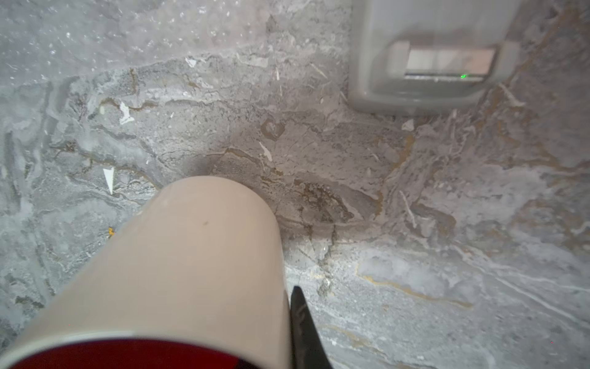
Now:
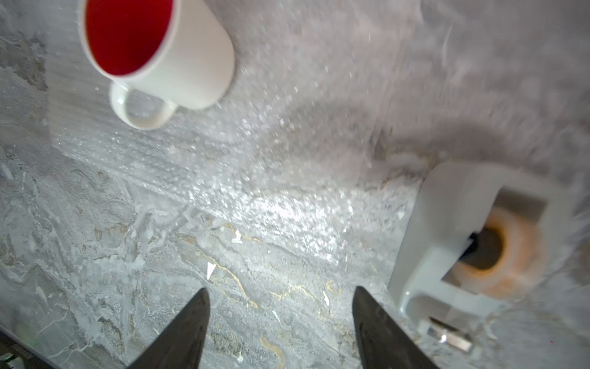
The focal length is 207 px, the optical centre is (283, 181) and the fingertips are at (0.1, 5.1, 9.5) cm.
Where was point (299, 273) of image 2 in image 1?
[221, 129]
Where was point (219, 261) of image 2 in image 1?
[115, 161]
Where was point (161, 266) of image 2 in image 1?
[52, 201]
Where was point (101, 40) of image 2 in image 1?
out of view
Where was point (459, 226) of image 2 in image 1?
out of view
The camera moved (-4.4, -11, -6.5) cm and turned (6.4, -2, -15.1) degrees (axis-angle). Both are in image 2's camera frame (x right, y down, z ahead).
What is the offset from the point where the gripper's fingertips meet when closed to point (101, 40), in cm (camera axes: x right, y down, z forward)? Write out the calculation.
Same point in image 1: out of view, so can't triangulate
Depth by eye: about 15.2 cm
Right of the camera: about -13.4 cm
Down from the camera: about -9.7 cm
Offset = (right, down, depth) - fingertips = (-13.4, -9.7, 15.2) - (0.1, 5.1, 9.5) = (-13.5, -14.8, 5.7) cm
Would the fingertips close on that exact spot? no
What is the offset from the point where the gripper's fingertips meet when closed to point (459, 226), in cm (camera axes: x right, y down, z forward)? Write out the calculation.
Same point in image 1: out of view, so can't triangulate
Depth by eye: about 13.0 cm
Right of the camera: about 11.1 cm
Down from the camera: about 2.6 cm
Offset = (right, down, depth) - fingertips = (11.1, 2.6, 13.0) - (0.1, 5.1, 9.5) = (11.0, -2.5, 3.5) cm
Would the fingertips close on that exact spot? no
